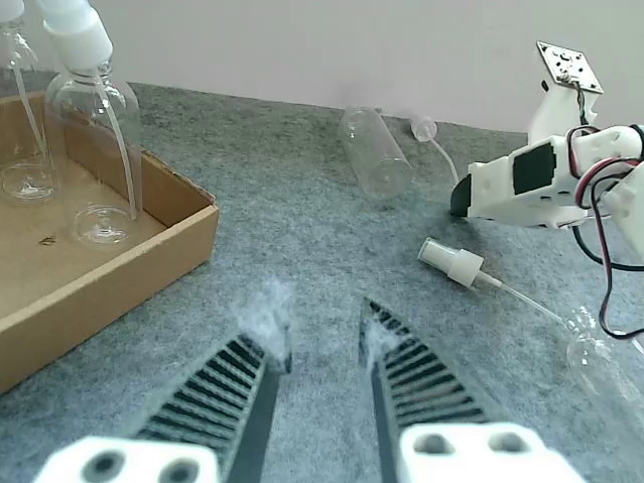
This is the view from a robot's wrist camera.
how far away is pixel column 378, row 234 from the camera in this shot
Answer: It's roughly 12.7 inches from the lens.
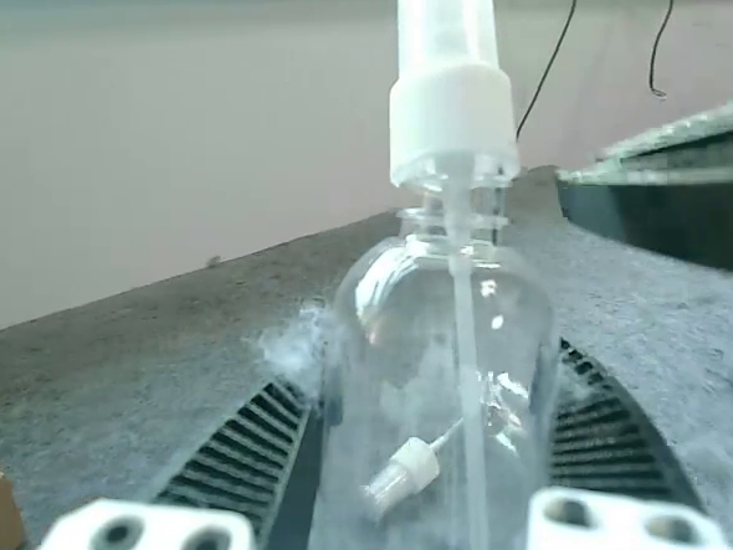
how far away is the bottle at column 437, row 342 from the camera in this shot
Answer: It's roughly 3.8 inches from the lens.
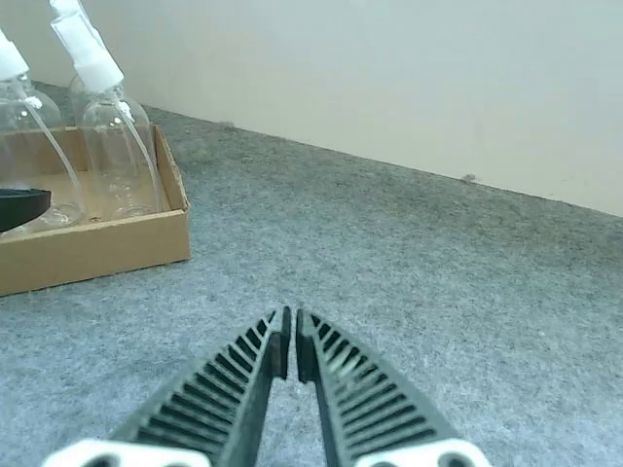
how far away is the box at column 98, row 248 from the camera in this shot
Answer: It's roughly 10.8 inches from the lens.
